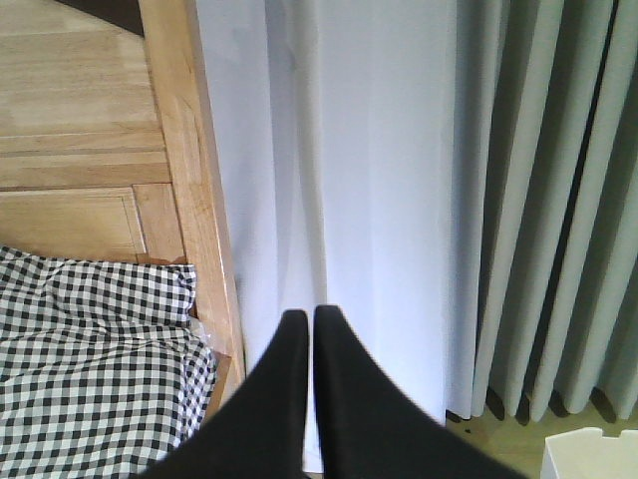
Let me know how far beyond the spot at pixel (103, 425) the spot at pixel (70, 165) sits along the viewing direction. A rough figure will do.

0.15 meters.

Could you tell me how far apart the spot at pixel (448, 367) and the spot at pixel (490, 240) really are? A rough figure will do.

0.32 meters.

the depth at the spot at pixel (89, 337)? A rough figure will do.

0.74 meters.

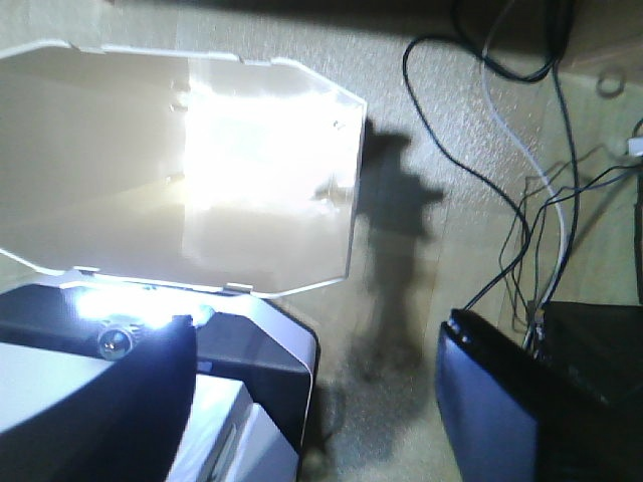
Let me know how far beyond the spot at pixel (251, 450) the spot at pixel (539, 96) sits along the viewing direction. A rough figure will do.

0.19 meters.

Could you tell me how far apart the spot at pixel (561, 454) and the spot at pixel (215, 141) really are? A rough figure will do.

0.79 meters.

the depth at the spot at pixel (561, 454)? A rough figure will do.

0.06 meters.

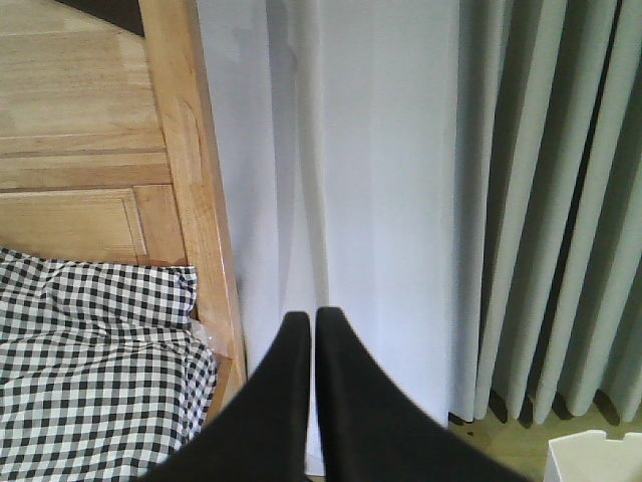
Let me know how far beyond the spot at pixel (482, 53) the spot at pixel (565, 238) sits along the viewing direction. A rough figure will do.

0.17 meters.

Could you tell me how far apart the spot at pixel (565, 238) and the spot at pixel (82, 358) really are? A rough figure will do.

0.91 meters.

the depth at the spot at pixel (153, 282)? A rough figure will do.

0.82 meters.

